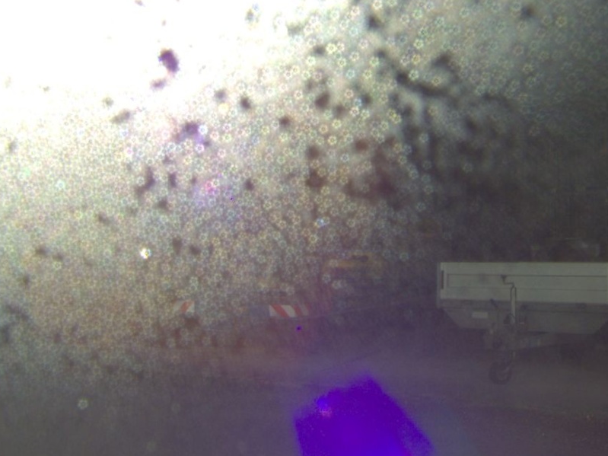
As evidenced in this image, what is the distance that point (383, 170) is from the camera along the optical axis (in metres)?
22.8

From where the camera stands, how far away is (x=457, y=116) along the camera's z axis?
737 inches

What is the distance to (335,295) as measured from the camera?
10.0m

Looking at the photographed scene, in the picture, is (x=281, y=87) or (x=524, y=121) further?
(x=524, y=121)

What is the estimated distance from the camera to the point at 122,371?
329 inches

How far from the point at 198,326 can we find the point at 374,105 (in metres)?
10.5

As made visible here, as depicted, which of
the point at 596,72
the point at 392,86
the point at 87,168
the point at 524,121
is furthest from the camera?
the point at 87,168

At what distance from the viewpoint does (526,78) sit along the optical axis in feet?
52.1

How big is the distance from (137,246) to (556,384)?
18.2 ft

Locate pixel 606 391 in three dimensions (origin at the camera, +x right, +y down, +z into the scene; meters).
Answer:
(2.82, 1.48, 7.17)

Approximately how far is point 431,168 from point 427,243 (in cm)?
957

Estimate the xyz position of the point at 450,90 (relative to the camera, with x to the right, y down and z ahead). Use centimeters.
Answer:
(325, -292, 1695)

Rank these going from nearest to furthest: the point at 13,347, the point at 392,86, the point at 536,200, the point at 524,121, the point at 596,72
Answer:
the point at 13,347 → the point at 596,72 → the point at 392,86 → the point at 524,121 → the point at 536,200

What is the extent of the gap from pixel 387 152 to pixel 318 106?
192 inches

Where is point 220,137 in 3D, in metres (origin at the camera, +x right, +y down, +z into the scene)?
(-2.48, -2.56, 21.93)

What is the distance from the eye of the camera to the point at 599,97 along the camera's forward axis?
17.0 meters

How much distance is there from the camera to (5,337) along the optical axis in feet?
35.8

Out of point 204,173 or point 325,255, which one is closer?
point 204,173

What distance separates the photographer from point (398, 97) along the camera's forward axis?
681 inches

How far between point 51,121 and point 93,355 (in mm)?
12994

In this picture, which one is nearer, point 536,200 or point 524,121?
point 524,121

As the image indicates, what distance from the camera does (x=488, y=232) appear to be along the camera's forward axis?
61.2ft

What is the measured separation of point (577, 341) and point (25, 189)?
26405 millimetres
